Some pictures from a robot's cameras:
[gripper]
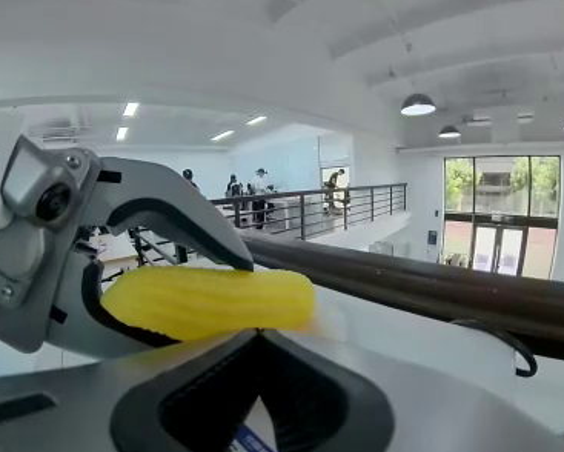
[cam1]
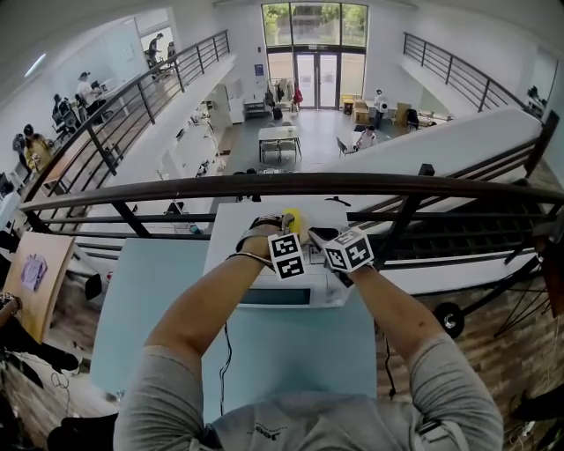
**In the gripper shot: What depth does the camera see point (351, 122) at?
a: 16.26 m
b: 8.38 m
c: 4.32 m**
c

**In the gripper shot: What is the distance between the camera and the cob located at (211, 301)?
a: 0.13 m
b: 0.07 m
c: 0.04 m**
a

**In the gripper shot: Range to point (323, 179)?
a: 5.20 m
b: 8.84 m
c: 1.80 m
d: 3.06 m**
a

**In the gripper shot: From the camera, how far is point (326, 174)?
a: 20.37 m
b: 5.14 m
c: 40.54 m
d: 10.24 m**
b

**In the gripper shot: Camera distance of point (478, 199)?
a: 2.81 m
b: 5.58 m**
b

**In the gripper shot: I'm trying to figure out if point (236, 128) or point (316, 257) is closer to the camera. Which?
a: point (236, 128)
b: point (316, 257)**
b

